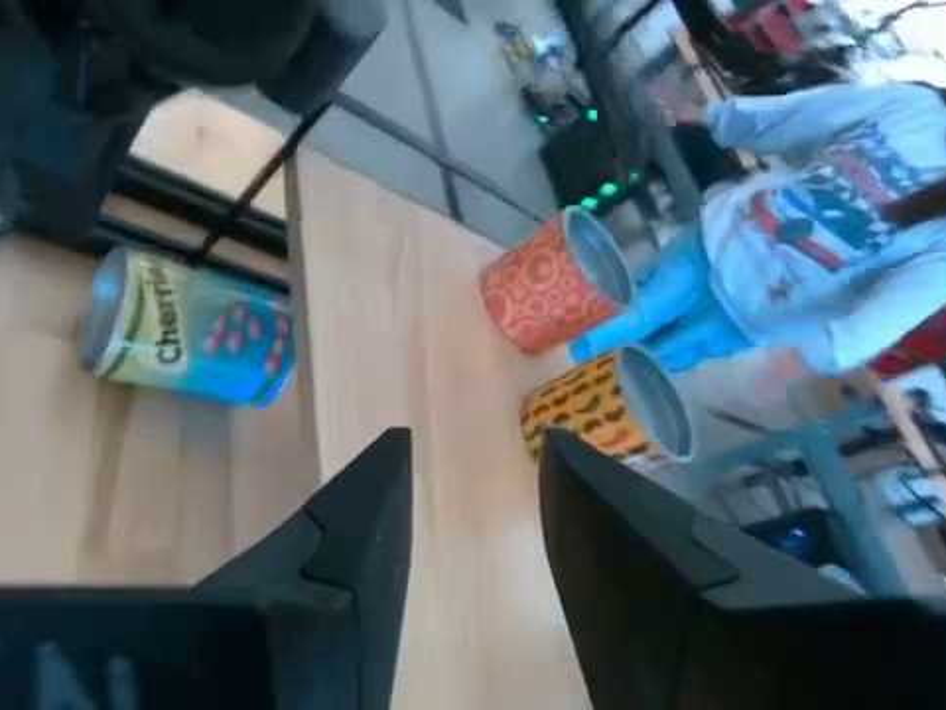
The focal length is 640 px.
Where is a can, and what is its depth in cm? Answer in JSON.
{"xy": [186, 332], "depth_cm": 32.2}
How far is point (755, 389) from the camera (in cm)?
393.4
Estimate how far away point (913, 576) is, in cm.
252.0
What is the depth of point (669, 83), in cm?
352.4
